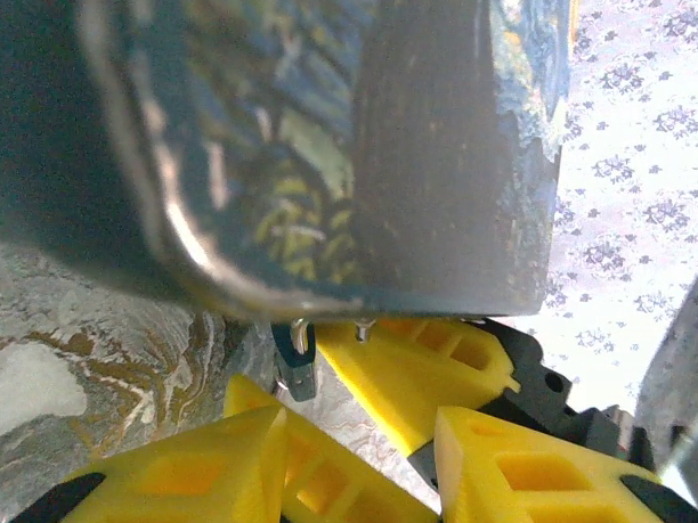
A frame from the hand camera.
In the real scene, the spot at pixel (x=145, y=516) and the spot at pixel (x=664, y=296) are separated by 0.663 m, point to point.
The picture puts the spot at pixel (x=560, y=296) at a depth of 0.623 m.
Looking at the spot at pixel (x=165, y=384) and the spot at pixel (x=213, y=442), what sits nearer the lens is the spot at pixel (x=213, y=442).
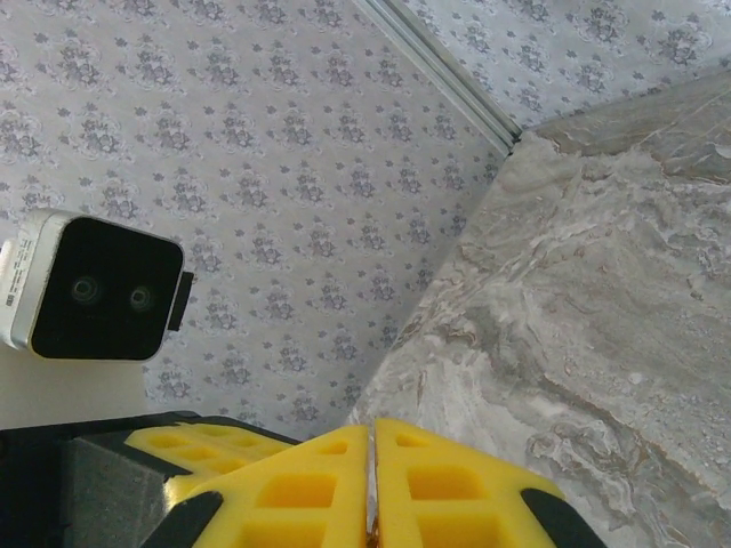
In the real scene, the spot at pixel (x=576, y=373) and the spot at pixel (x=409, y=43) are separated by 0.567 m, point to point.
The picture puts the spot at pixel (x=546, y=202) at a depth of 0.581 m.
Looking at the spot at pixel (x=576, y=373) and the spot at pixel (x=46, y=426), what sits nearer the lens is the spot at pixel (x=46, y=426).
